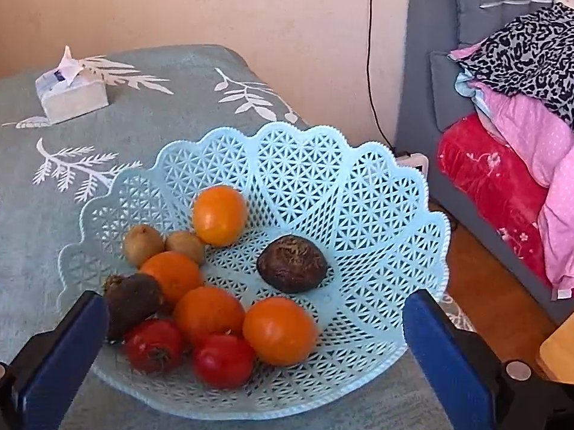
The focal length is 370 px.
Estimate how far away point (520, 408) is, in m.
0.050
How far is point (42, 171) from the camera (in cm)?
36.0
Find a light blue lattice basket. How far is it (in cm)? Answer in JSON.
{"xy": [361, 206], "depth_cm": 24.1}
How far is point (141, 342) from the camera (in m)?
0.151
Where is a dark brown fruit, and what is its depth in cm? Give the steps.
Pixel: (291, 262)
Edges: (269, 245), (317, 286)
Size in the image = √((317 − 269)² + (286 − 245)²) = 63 px
Actual size ≈ 3.7 cm
Distance = focal length × actual size ÷ size in the image = 370 × 3.7 ÷ 63 = 21.7 cm
